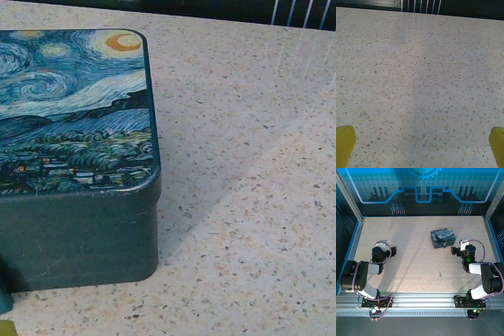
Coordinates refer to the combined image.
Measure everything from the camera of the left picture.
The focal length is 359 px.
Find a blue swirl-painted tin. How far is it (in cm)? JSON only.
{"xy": [24, 120], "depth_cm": 15.2}
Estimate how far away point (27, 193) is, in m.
0.127
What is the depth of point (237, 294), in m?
0.187
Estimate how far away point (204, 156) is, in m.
0.254
